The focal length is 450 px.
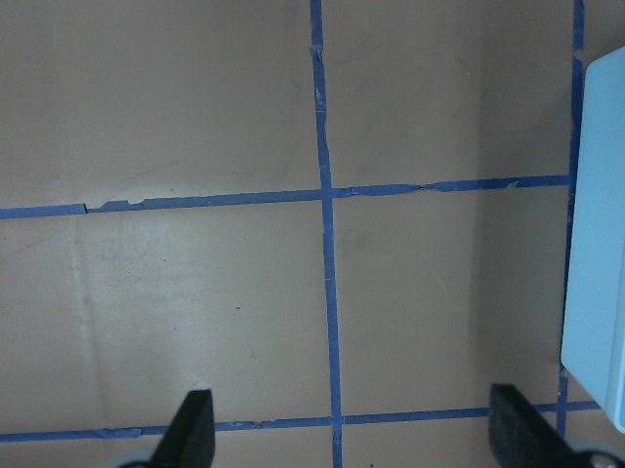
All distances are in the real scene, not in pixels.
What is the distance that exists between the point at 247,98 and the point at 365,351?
0.904ft

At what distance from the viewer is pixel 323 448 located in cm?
48.4

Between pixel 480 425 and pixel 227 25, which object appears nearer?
pixel 227 25

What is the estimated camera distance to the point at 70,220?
43.6 cm

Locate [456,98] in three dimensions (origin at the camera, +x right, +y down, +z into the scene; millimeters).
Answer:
(128, -123, 419)

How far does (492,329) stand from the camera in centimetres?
46.1

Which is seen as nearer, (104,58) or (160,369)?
(104,58)

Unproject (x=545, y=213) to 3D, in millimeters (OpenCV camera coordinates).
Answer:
(221, -17, 439)

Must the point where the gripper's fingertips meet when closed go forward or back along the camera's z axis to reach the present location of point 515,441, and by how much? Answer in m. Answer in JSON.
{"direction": "back", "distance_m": 0.033}

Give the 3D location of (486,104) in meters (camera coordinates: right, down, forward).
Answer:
(0.157, -0.118, 0.420)

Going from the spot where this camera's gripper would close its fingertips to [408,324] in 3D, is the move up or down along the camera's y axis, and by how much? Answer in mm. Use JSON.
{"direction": "down", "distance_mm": 35}

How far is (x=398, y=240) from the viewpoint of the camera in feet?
1.454

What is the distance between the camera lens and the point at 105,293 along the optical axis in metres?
0.450

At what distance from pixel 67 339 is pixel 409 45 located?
1.447 ft

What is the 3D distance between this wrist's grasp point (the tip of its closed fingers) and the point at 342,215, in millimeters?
288

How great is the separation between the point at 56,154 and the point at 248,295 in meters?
0.226

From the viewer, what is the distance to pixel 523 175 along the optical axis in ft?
1.417

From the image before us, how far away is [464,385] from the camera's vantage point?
0.472 meters

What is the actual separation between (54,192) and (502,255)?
1.441 ft

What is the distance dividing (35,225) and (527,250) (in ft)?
1.579

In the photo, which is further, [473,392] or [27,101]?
[473,392]

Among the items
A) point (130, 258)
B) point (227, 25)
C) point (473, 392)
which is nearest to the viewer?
point (227, 25)

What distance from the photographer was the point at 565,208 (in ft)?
1.438

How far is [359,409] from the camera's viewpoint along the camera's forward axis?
47.6 cm

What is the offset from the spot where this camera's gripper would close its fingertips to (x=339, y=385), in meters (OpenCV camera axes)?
(0.011, 0.102, 0.311)

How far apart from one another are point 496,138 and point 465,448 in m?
0.327

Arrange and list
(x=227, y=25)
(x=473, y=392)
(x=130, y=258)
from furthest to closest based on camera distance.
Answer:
(x=473, y=392) > (x=130, y=258) > (x=227, y=25)
